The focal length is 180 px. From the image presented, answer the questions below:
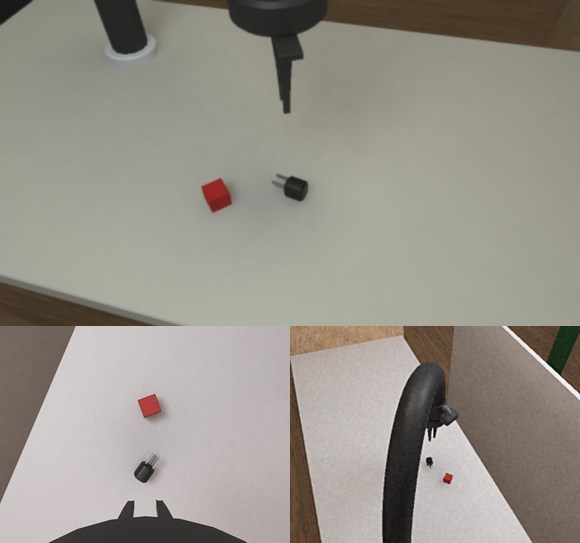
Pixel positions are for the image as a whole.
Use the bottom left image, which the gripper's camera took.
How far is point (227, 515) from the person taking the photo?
0.31 metres

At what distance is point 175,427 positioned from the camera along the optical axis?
0.983 feet

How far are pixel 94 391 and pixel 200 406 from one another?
172 mm

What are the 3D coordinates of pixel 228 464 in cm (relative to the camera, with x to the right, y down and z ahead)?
(13.8, 4.9, 30.3)

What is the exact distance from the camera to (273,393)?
0.30m

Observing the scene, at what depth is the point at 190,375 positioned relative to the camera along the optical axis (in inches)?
11.63

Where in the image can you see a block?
(149, 405)

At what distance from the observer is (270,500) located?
30.6 cm

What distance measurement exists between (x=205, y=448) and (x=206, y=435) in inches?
0.80

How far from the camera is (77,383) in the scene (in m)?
0.30

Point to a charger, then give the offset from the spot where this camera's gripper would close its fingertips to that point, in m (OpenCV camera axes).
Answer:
(145, 470), offset (0.001, -0.003, 0.127)

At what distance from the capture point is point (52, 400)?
0.975 ft

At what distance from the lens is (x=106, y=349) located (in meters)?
0.29

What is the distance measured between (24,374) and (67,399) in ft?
1.92

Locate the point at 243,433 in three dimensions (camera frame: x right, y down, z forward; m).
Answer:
(0.160, -0.002, 0.300)

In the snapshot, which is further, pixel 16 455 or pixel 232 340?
pixel 16 455

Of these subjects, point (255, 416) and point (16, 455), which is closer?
point (255, 416)

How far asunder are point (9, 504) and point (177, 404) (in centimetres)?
32.0
